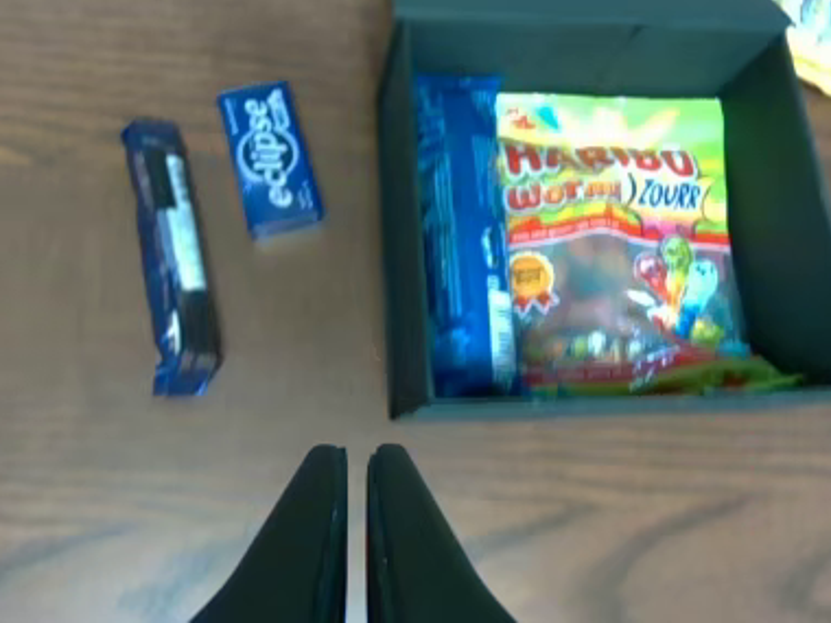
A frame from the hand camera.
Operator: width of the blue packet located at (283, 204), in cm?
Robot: 3.7 cm
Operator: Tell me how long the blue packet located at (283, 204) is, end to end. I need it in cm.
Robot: 8.1 cm
